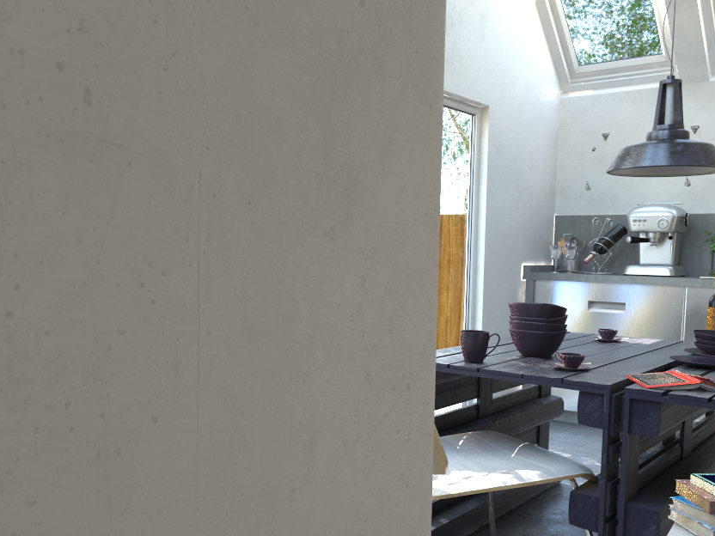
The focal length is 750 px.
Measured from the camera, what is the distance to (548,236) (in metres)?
5.94

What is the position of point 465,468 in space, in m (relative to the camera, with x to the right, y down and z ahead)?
(0.36, 0.69, 2.61)

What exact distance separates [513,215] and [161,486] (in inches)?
198

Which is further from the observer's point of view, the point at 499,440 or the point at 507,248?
the point at 507,248

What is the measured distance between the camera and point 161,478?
1.84 feet

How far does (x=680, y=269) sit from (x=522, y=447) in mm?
3076

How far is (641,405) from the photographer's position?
2.33 meters

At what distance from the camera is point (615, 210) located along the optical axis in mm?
5767

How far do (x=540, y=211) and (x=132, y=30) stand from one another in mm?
5479

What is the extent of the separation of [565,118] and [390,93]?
5.47 m

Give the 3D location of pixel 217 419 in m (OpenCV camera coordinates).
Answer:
(-0.12, 0.13, 0.61)

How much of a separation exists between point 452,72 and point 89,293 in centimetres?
436

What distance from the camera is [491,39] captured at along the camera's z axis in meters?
5.04

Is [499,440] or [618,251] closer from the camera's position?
[499,440]

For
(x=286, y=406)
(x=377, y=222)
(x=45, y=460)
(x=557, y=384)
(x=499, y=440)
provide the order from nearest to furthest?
1. (x=45, y=460)
2. (x=286, y=406)
3. (x=377, y=222)
4. (x=557, y=384)
5. (x=499, y=440)

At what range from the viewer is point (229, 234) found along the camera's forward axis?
2.03ft

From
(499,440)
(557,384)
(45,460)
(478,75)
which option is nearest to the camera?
(45,460)

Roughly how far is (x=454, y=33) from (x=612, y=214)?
78.1 inches

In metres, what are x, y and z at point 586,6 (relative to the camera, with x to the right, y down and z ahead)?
(1.59, -1.81, 5.56)

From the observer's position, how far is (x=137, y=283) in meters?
0.54

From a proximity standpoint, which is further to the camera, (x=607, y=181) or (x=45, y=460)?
(x=607, y=181)

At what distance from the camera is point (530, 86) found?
556 cm

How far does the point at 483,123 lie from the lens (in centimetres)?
507
